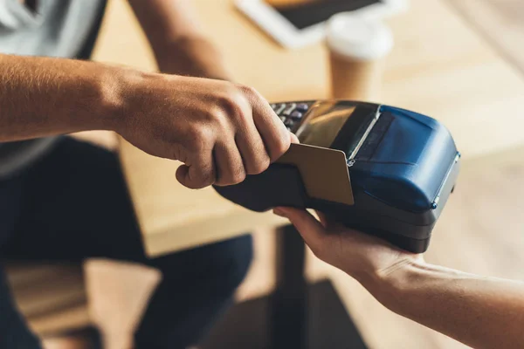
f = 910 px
Question: What's the range from the camera to the white cup lid? Roughly is fine.
Answer: Seen from the camera, the white cup lid lies at a depth of 108 cm.

Question: Could you tell me how long the white cup lid is in the real world? Roughly is fine.
Answer: Based on the photo, the length of the white cup lid is estimated at 8 cm.

